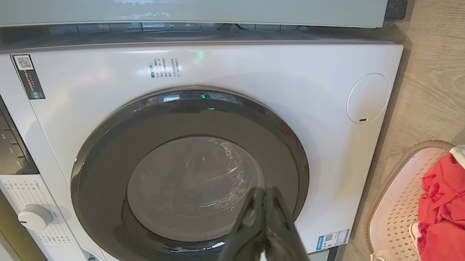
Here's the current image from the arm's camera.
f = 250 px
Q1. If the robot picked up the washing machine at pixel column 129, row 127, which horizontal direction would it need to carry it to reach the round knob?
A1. left

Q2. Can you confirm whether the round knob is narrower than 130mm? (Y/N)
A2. Y

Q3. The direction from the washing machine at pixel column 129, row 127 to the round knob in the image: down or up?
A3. down

